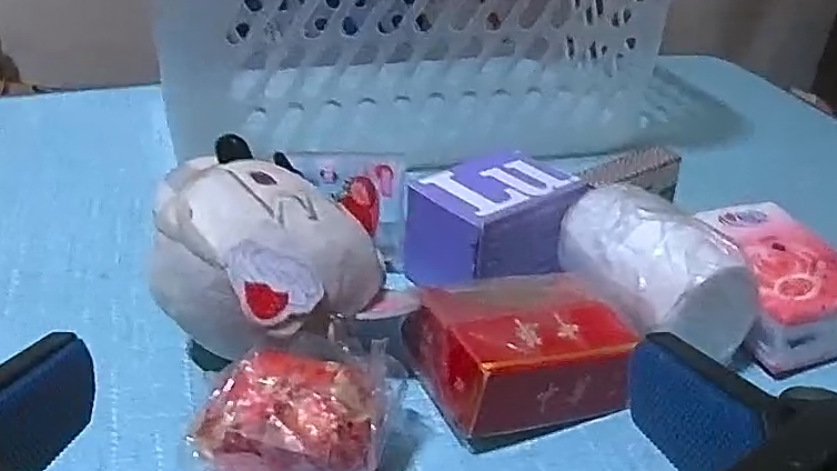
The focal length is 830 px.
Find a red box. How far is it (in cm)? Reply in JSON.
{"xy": [522, 353], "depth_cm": 21.9}
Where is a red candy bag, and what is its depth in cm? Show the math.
Location: (294, 426)
Edge pixels: (212, 392), (381, 453)
Apparent span = √((381 - 212)² + (453 - 392)²) = 180 px
Real span ≈ 4.5 cm
Distance = focal length · real span / apparent span = 830 · 4.5 / 180 = 20.8 cm
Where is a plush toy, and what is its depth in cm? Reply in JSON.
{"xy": [261, 253], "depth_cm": 21.9}
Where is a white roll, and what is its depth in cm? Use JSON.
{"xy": [655, 264], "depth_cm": 23.8}
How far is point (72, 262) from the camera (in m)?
0.31
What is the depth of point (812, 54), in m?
1.35
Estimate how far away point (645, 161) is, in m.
0.32
